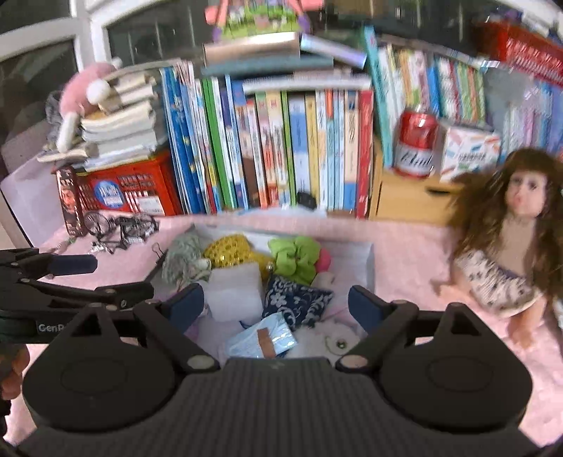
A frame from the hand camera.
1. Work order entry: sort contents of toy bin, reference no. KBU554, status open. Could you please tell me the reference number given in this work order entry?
KBU554
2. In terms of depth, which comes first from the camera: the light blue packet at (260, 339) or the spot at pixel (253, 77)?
Closer: the light blue packet at (260, 339)
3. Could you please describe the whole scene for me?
A pale pink surface holds a light-coloured bin filled with soft toys and other small items, with black gripper parts in the foreground. Behind the bin are rows and stacks of books, along with red baskets and a few other items. A doll with long brown hair sits on the right, and there are windows in the background.
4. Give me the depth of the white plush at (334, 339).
Approximately 23.3 centimeters.
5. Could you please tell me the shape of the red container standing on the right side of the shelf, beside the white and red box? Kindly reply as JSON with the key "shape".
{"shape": "cylindrical"}
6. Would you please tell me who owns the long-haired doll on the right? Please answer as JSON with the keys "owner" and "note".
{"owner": null, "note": "The photo does not show who owns the doll, so I can't tell."}
